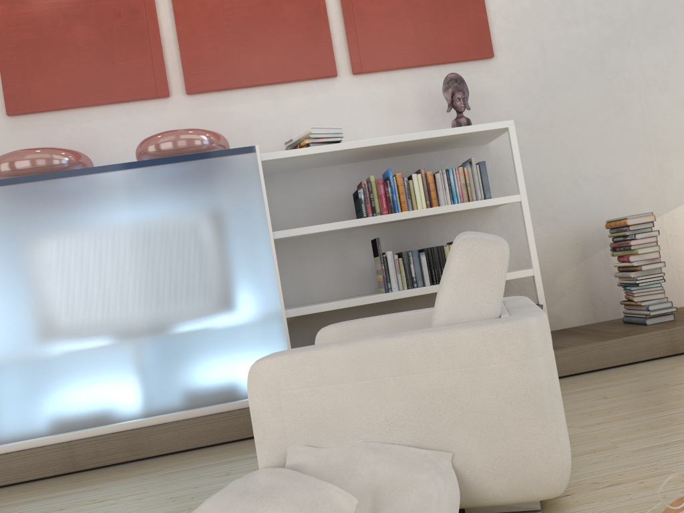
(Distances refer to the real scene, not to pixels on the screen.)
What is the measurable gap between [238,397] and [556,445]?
75.5 inches

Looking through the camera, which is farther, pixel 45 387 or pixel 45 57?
pixel 45 57

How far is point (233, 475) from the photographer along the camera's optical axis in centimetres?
257

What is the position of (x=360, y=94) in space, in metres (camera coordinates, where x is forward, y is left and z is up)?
(4.03, -0.12, 1.10)

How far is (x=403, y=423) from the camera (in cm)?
171

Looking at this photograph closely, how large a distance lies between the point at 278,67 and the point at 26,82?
5.20 feet

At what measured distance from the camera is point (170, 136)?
10.7 feet

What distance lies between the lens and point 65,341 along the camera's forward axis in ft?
10.1

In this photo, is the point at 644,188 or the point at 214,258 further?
the point at 644,188

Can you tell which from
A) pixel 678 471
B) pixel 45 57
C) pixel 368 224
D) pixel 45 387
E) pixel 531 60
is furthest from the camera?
pixel 531 60

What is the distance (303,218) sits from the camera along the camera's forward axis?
394cm

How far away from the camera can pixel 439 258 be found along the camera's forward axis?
3.63 m

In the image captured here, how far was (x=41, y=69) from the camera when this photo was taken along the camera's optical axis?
147 inches

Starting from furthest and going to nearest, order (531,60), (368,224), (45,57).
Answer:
(531,60)
(45,57)
(368,224)

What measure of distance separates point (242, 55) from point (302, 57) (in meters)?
0.40

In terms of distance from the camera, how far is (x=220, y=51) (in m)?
3.89

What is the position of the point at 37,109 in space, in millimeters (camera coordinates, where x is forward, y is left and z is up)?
(3731, 1921, 924)

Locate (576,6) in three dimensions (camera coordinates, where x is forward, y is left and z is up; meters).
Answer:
(4.25, -1.68, 1.79)

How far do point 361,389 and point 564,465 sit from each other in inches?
23.7

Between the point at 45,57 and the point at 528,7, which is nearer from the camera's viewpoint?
the point at 45,57

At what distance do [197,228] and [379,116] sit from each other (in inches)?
61.6

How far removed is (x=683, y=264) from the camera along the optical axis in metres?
4.25

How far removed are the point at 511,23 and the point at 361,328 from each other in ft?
9.16
